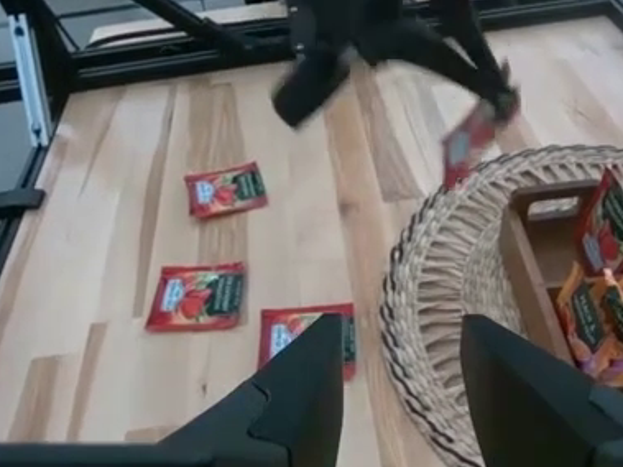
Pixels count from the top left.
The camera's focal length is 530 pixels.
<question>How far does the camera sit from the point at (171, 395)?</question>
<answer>Approximately 15.9 inches.</answer>
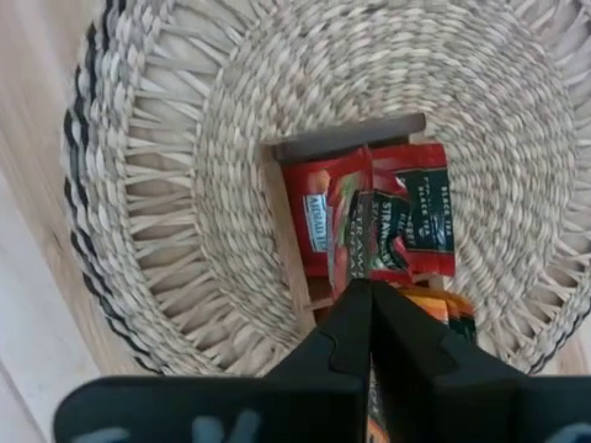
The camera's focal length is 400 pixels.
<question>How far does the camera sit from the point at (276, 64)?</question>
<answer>Approximately 8.7 inches.</answer>
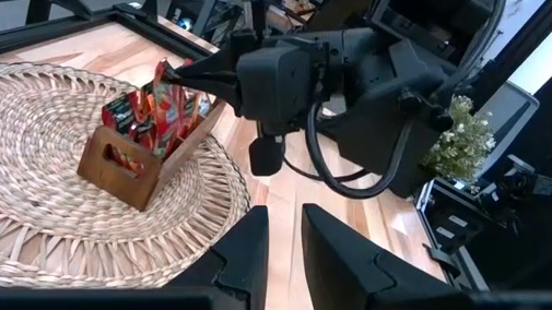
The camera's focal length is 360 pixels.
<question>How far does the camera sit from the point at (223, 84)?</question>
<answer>Approximately 12.3 inches.</answer>
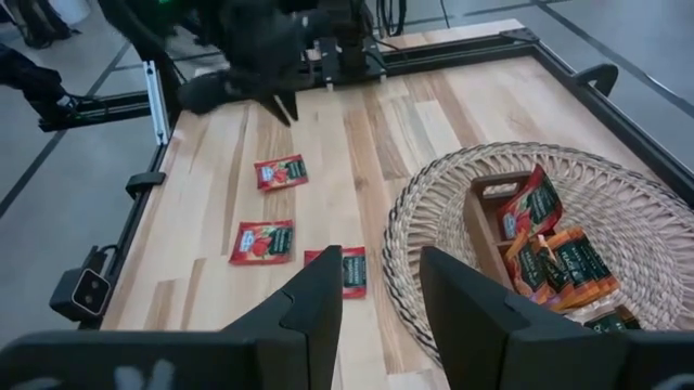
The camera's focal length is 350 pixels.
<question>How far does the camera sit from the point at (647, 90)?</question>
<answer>Approximately 79.6 inches.</answer>
